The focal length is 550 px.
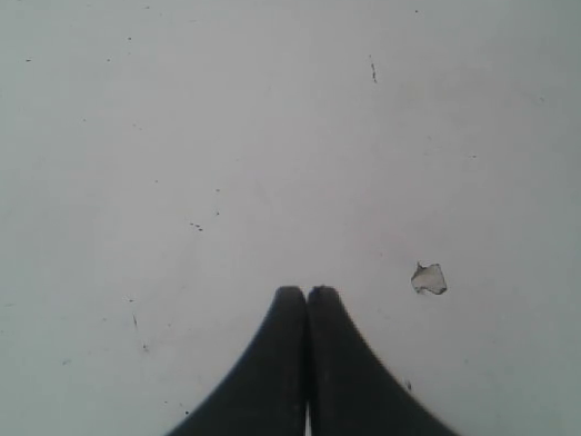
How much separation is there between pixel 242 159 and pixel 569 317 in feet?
0.694

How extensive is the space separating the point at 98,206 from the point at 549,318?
10.18 inches

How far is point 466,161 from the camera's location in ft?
1.242

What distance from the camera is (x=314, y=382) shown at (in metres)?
0.088

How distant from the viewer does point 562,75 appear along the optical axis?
459 mm

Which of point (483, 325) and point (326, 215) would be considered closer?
point (483, 325)

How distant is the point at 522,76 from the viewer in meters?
0.451

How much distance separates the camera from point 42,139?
1.131 ft

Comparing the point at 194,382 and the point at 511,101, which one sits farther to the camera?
the point at 511,101

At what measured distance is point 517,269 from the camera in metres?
0.323

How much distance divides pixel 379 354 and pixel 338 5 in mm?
341

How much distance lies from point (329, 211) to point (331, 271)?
0.045 m

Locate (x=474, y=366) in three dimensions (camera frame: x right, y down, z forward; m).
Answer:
(0.091, 0.073, 0.277)

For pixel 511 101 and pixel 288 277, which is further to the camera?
pixel 511 101

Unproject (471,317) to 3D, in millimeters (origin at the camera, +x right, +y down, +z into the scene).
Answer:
(97, 53, 296)

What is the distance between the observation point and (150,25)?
0.438m

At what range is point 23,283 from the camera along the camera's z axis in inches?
10.90

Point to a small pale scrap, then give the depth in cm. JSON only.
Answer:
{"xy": [430, 278], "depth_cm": 31.0}
